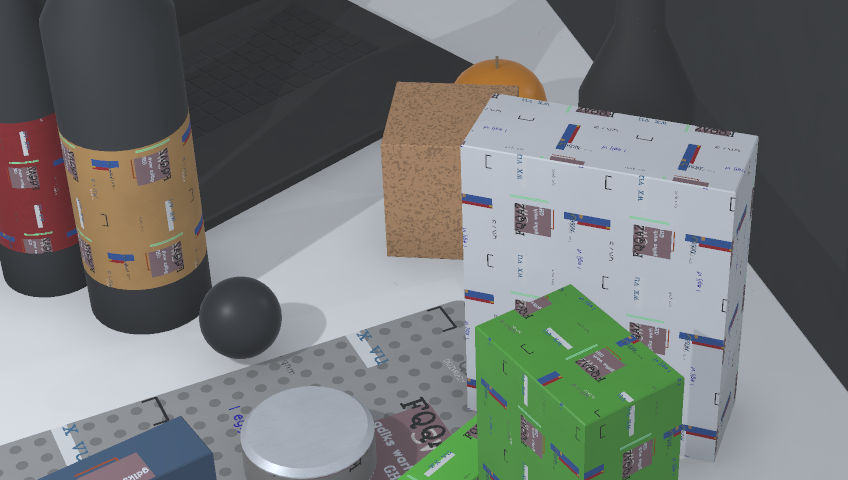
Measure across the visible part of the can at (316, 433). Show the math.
Real size ≈ 8.4 cm
Opposite edges: (241, 433), (374, 433)
Size in pixels = 374 - 241 = 133 px
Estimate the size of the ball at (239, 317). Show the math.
Real size ≈ 5.5 cm
Opposite edges: (199, 317), (281, 317)
Size in pixels = 281 - 199 = 82 px
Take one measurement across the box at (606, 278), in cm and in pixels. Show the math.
Real size ≈ 17.6 cm
Opposite edges: (463, 255), (743, 300)
Size in pixels = √((743 - 463)² + (300 - 255)²) = 284 px
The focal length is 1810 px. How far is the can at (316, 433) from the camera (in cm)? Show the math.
Distance = focal length × real size / size in pixels = 1810 × 8.4 / 133 = 114.3 cm
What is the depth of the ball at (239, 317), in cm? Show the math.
Distance = focal length × real size / size in pixels = 1810 × 5.5 / 82 = 121.4 cm
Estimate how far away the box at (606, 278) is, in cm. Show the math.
Distance = focal length × real size / size in pixels = 1810 × 17.6 / 284 = 112.2 cm
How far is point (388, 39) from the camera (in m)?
1.573
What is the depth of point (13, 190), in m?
1.258
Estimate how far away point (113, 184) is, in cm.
119.8
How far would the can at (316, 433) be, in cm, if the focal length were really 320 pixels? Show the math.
Distance = focal length × real size / size in pixels = 320 × 8.4 / 133 = 20.2 cm
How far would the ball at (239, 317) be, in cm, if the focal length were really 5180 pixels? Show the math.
Distance = focal length × real size / size in pixels = 5180 × 5.5 / 82 = 347.4 cm
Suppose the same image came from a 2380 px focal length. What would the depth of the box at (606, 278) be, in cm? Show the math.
Distance = focal length × real size / size in pixels = 2380 × 17.6 / 284 = 147.5 cm
